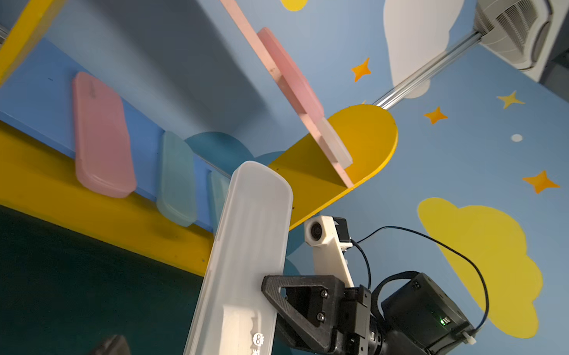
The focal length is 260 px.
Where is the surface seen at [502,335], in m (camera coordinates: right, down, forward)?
(0.503, 0.343, 0.646)

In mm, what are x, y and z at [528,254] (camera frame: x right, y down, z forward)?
(577, 173, 680)

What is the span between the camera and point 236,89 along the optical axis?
27.02 inches

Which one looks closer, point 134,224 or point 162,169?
point 162,169

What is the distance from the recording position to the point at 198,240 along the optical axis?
648 millimetres

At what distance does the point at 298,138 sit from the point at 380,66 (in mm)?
317

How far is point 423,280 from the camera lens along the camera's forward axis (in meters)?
0.30

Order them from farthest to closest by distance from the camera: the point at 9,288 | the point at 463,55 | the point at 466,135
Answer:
the point at 463,55
the point at 466,135
the point at 9,288

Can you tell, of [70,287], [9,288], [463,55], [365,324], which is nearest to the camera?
[365,324]

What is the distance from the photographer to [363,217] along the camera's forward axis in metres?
0.87

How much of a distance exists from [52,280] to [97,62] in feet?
1.30

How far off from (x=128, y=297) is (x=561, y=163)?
101.4cm

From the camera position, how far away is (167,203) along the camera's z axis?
1.285 feet

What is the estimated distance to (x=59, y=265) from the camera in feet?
1.15

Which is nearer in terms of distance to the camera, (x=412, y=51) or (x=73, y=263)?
(x=73, y=263)

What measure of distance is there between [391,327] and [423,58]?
33.05 inches

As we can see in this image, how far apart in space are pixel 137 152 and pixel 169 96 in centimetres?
25.1

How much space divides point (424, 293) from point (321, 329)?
0.421 feet

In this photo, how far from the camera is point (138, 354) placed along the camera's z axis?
0.38m

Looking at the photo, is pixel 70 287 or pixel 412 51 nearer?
pixel 70 287

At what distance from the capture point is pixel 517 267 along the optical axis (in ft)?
2.23

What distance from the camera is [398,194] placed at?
853 mm

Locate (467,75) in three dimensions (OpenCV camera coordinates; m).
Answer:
(0.553, -0.290, 0.881)
